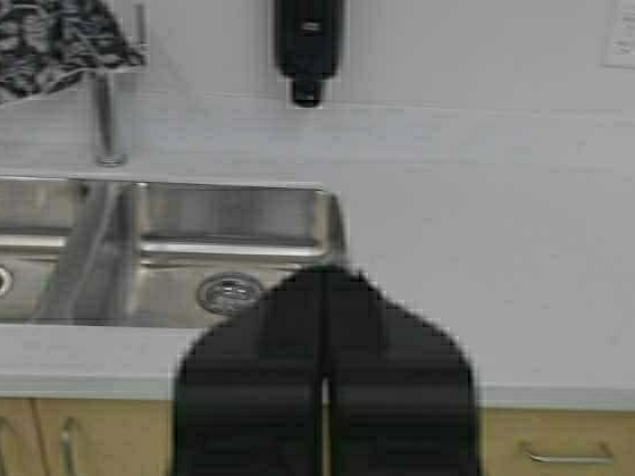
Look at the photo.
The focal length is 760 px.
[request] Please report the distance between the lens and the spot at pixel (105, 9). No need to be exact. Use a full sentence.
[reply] In camera coordinates, the spot at pixel (105, 9) has a depth of 105 cm.
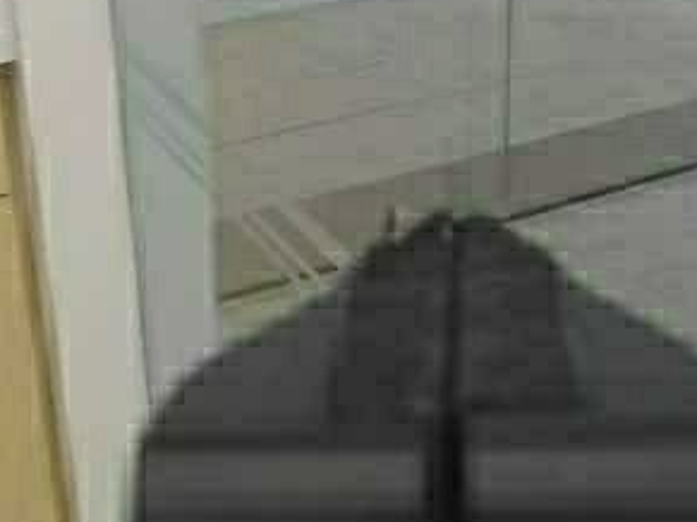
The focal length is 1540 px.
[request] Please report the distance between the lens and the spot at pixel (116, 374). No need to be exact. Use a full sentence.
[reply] In camera coordinates, the spot at pixel (116, 374) has a depth of 162 cm.
